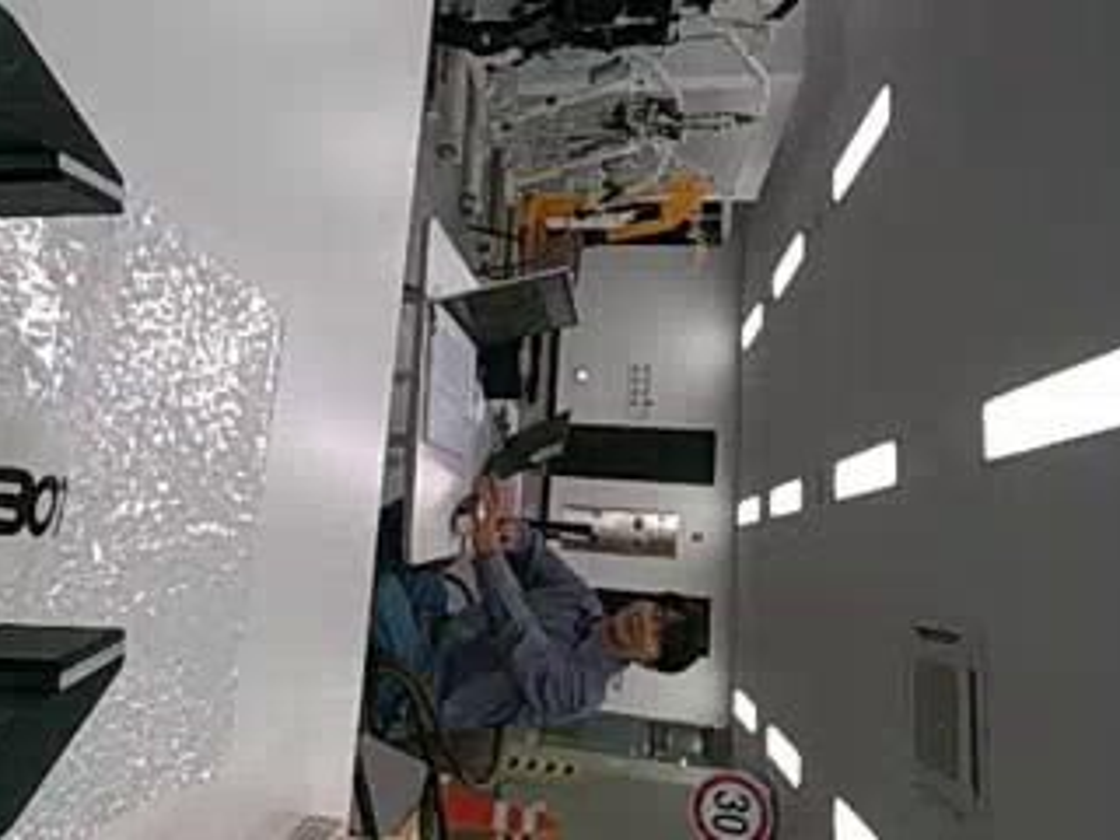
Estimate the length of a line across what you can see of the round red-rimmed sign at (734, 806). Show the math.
True size: about 43.6 cm
Edges: (691, 806), (768, 806)
Size in the image = 768 - 691 = 77 px
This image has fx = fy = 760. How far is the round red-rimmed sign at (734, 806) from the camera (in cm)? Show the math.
Depth = focal length * true size / size in the image = 760 * 43.6 / 77 = 430.3 cm
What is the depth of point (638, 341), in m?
10.07
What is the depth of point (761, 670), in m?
8.08
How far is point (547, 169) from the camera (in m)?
5.62
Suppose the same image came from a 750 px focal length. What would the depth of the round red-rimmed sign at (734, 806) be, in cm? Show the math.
Depth = focal length * true size / size in the image = 750 * 43.6 / 77 = 424.7 cm
